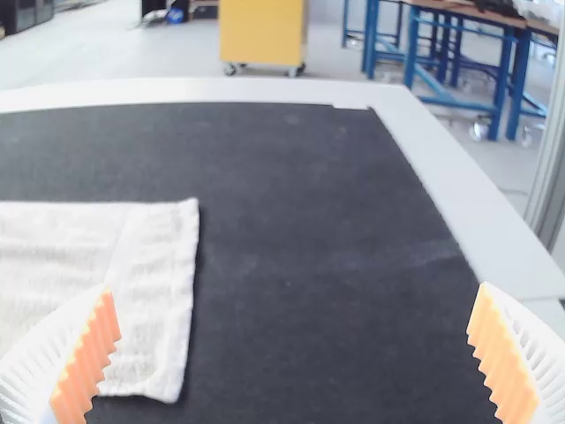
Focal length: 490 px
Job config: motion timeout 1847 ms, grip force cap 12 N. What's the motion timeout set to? 1847 ms
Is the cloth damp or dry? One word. Unknown
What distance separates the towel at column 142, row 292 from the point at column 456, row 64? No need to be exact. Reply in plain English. distance from the towel at column 142, row 292 to the point at column 456, row 64 is roughly 167 in
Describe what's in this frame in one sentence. A white cloth lies on a dark work surface with a pale border, between two ribbed orange-and-white gripper fingers, with a yellow wheeled cabinet and blue-framed tables in the background.
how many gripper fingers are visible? Two
